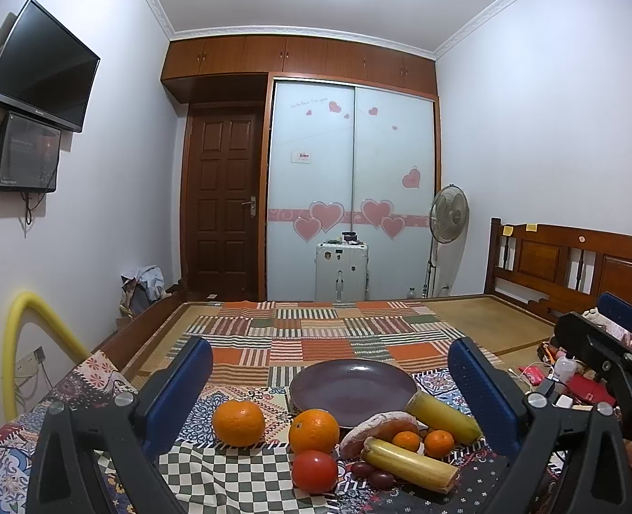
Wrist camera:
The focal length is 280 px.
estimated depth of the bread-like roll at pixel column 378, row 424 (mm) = 282
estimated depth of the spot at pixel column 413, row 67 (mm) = 2175
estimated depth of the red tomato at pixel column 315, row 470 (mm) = 220
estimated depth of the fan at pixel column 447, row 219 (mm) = 1865
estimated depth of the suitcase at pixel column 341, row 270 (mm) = 1987
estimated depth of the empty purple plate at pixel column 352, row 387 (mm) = 435
